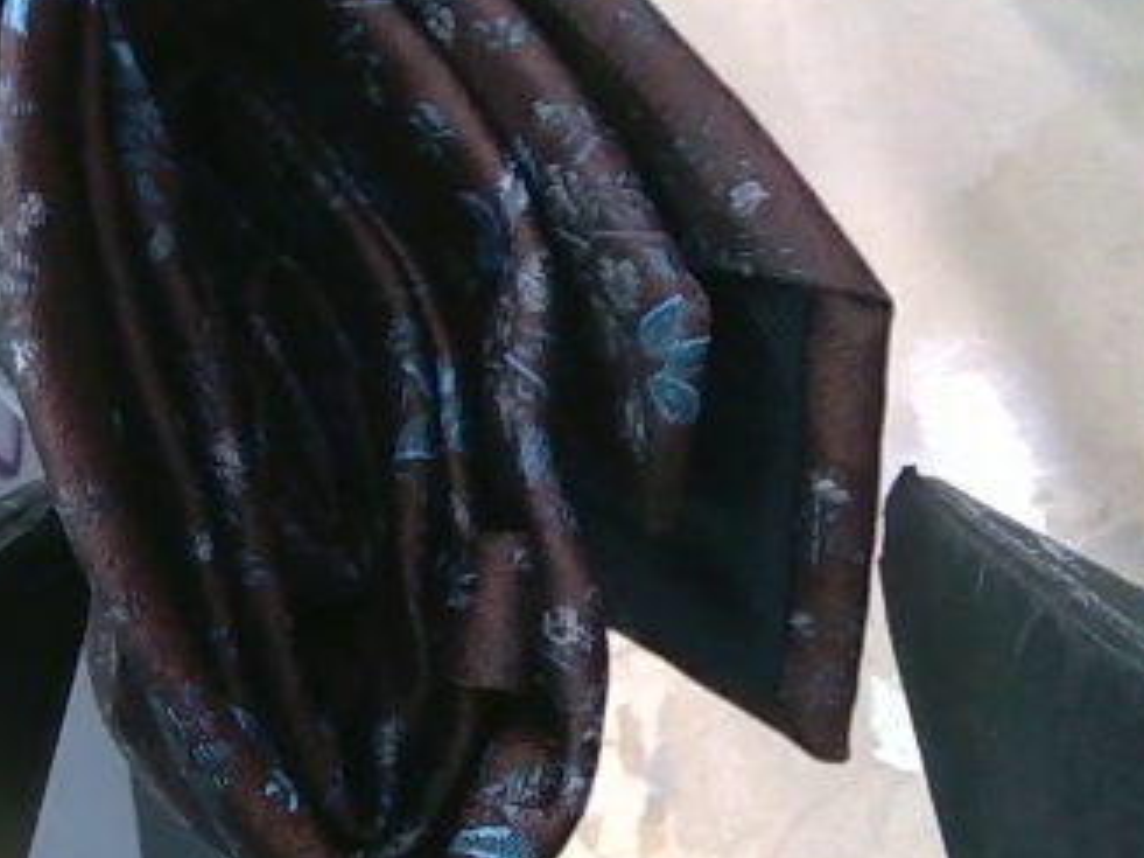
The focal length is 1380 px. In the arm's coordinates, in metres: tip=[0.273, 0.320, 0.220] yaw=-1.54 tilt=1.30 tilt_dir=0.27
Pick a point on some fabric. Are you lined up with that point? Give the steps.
Fabric: at (446, 337)
Going straight down, the gripper lands at: (480, 498)
Gap right in the image ~ 0.015 m, after correcting for the viewing angle (in raw pixels, the point is left of the landing spot)
Gap up in the image ~ 0.010 m
Image right, in the arm's axes = (cos(yaw), sin(yaw)) = (cos(-1.54), sin(-1.54)) = (0.031, -1.000)
Image up, in the arm's axes = (-sin(yaw), cos(yaw)) = (1.000, 0.031)
Move = gap right * image right + gap up * image up = 0.015 * (0.031, -1.000) + 0.010 * (1.000, 0.031) = (0.010, -0.015) m
New position = tip + move = (0.273, 0.320) + (0.010, -0.015) = (0.283, 0.305) m
Length of the move = sqrt(0.010**2 + (-0.015)**2) = 0.018 m
Lined up (within 0.02 m)? 0.018 < 0.02, so yes
